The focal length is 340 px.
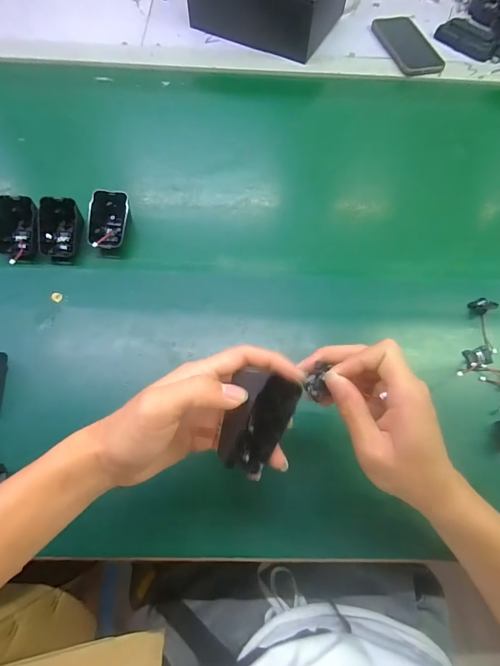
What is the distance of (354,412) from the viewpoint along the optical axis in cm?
24.6

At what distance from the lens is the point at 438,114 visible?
0.701m

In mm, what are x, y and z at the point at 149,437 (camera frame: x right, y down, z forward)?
(-59, 61, 201)

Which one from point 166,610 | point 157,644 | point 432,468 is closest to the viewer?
point 432,468

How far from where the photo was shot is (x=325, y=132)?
0.756 metres

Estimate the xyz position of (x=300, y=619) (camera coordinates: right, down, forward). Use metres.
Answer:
(0.057, 0.321, 0.385)

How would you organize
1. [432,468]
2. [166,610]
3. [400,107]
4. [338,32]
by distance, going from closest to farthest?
[432,468]
[166,610]
[338,32]
[400,107]

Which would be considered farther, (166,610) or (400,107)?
(400,107)

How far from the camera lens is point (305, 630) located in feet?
1.232

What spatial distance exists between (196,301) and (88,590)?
1.277ft

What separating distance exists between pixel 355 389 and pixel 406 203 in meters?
0.738

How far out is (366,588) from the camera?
0.413m

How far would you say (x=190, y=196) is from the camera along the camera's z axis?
473mm

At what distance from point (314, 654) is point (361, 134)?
34.49 inches

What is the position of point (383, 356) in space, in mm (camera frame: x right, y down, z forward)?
(93, 17, 239)

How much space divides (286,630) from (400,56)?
2.837 ft

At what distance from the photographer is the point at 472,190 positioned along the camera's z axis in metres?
0.786

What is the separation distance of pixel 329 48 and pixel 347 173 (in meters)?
0.250

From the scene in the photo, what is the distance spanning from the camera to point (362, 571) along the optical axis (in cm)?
41.9

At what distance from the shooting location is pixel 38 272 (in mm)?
411

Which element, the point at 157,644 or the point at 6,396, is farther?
the point at 6,396

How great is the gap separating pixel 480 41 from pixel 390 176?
0.256 m

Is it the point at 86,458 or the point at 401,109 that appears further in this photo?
the point at 401,109
